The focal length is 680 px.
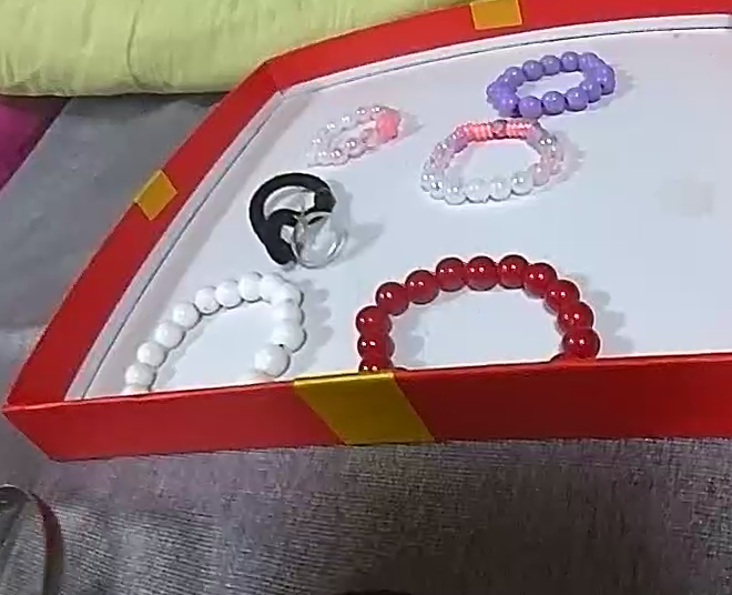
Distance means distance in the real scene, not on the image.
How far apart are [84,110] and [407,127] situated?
362mm

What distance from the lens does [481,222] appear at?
224 millimetres

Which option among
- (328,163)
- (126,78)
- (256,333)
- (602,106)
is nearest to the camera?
(256,333)

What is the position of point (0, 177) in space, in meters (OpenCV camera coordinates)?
(-0.324, -0.129, 0.545)

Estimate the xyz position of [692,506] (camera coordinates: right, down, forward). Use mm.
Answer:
(69, 42, 127)

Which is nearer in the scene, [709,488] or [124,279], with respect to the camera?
[709,488]

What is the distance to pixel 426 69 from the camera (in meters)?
0.35

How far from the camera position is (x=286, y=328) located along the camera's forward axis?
212mm

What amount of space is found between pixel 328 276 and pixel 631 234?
99 millimetres

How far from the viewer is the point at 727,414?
131mm

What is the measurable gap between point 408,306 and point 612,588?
0.349ft

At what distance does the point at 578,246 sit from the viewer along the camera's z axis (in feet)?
0.66

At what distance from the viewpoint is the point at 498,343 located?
180 millimetres

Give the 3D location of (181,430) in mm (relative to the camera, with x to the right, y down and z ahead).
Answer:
(-53, 35, 188)

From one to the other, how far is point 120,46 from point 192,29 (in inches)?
2.36

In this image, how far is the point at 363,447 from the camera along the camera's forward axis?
17.3 centimetres

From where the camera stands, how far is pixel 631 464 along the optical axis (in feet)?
0.46

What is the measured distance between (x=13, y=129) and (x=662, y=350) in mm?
579

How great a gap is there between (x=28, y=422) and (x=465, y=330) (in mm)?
147

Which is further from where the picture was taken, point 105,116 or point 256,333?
point 105,116

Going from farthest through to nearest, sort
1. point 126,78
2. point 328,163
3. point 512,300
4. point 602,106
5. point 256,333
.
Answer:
point 126,78
point 328,163
point 602,106
point 256,333
point 512,300

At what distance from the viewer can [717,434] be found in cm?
13.7

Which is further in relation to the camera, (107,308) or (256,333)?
(107,308)
